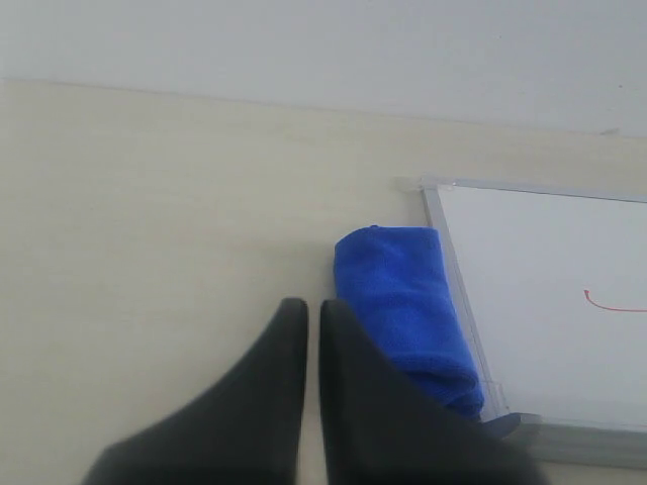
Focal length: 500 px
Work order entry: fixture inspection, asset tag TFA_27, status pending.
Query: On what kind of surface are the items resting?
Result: A pale, light-coloured tabletop
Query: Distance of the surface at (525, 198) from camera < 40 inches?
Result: yes
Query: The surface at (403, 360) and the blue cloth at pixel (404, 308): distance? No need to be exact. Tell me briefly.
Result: Close to 2 inches.
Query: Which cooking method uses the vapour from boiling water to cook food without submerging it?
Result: Steaming
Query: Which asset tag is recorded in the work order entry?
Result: The recorded asset tag is TFA_27.
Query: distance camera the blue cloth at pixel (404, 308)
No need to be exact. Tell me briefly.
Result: It's 13 inches away.
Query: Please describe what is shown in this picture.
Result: A folded blue cloth lies beside a framed white board bearing a thin red line, with dark gripper fingers visible in the foreground.
